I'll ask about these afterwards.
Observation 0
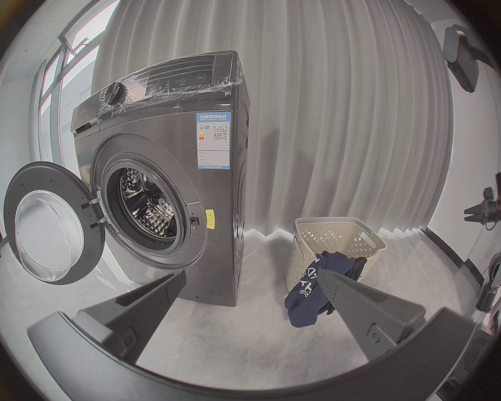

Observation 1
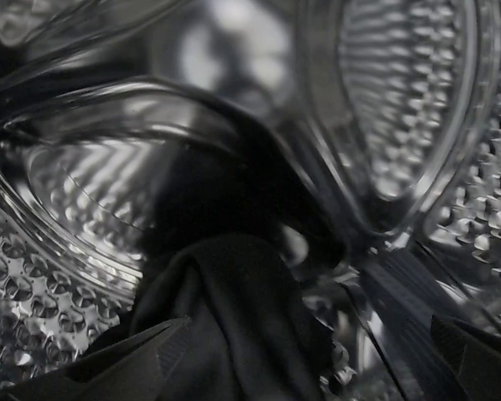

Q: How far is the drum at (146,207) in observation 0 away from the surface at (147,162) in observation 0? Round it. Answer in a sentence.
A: The drum at (146,207) in observation 0 and the surface at (147,162) in observation 0 are 48cm apart.
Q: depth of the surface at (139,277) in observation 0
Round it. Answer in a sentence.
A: The distance from the camera to the surface at (139,277) in observation 0 is 49cm.
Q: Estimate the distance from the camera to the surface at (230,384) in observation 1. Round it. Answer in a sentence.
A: From where the picture was taken, the surface at (230,384) in observation 1 is about 11cm away.
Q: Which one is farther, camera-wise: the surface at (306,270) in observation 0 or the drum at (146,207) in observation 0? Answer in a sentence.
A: When the surface at (306,270) in observation 0 and the drum at (146,207) in observation 0 are compared by camera distance, the farther is the drum at (146,207) in observation 0.
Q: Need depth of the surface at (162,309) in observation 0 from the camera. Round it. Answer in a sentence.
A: The distance between the lens and the surface at (162,309) in observation 0 is 6cm.
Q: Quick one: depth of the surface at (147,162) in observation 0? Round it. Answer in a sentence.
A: The depth of the surface at (147,162) in observation 0 is 28cm.
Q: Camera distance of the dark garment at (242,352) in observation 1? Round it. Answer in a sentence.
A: The dark garment at (242,352) in observation 1 has a depth from the camera of 12cm.
